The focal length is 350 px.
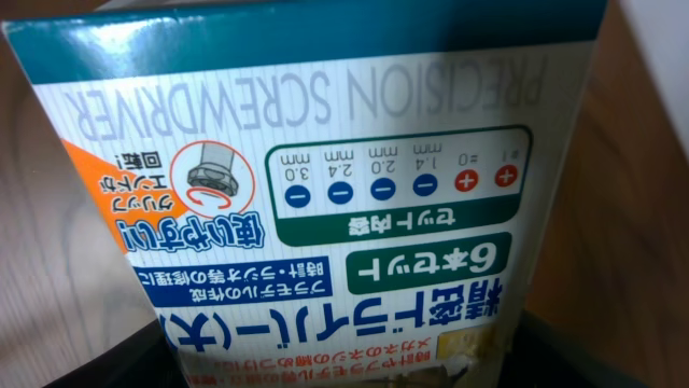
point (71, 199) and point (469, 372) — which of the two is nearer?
point (469, 372)

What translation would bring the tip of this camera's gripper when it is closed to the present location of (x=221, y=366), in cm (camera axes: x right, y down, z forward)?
(-2.4, 0.0, -2.6)

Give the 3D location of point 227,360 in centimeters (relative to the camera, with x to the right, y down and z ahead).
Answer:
(-2.2, 3.3, 6.9)

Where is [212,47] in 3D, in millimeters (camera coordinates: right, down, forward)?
(-16, -18, 44)

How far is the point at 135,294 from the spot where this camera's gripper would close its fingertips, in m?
0.291

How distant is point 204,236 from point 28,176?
0.356 m

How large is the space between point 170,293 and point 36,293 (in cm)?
35.0

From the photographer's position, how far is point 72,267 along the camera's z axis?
0.308 m

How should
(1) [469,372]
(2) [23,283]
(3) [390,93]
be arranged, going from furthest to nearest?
(2) [23,283]
(1) [469,372]
(3) [390,93]

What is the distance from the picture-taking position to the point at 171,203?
0.053 metres

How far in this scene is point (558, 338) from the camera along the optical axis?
0.216 feet

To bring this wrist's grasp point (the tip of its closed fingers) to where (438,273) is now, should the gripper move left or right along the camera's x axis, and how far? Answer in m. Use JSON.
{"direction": "right", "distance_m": 0.018}

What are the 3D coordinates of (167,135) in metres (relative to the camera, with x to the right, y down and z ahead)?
(-0.024, -0.008, 0.048)

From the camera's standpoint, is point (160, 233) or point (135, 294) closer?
point (160, 233)

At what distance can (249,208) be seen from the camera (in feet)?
0.176

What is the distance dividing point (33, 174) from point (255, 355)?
0.350m

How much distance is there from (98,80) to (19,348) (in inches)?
15.38

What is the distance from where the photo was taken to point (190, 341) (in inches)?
2.59

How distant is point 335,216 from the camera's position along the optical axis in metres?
0.055

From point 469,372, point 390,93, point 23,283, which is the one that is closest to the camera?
point 390,93

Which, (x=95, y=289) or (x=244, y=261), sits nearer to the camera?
(x=244, y=261)

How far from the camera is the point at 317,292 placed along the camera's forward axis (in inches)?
2.47

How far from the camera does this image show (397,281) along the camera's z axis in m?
0.062

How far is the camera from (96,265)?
309 mm

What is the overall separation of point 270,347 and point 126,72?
53mm

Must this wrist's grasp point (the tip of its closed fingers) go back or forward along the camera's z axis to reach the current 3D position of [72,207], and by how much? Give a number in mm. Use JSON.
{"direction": "forward", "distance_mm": 213}

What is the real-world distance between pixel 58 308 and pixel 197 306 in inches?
13.48
